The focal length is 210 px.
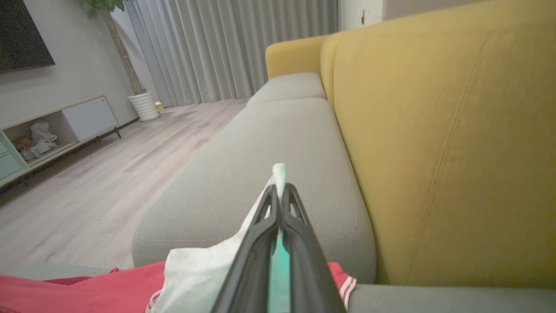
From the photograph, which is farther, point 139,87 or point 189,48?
point 189,48

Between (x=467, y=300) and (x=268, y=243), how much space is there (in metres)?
0.33

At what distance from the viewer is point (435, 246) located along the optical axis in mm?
322

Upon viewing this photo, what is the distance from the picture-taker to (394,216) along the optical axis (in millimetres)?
382

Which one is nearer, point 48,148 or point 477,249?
point 477,249

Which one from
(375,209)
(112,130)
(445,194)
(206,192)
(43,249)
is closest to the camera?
(445,194)

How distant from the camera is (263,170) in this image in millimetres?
583

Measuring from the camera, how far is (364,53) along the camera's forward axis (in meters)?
0.59

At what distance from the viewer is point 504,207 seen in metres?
0.26

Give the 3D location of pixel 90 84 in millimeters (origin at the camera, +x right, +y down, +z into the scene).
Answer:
(-2271, -1081, 2499)

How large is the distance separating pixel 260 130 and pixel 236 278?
83.0cm

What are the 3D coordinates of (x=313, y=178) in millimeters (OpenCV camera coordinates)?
(90, 10, 539)

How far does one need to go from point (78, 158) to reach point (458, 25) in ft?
9.62

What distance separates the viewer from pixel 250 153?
68.9cm

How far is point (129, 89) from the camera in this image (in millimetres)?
3047

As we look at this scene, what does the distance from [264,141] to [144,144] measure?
1.95 metres

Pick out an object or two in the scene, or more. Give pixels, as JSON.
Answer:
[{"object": "garment", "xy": [195, 278]}]

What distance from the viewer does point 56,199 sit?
4.709ft
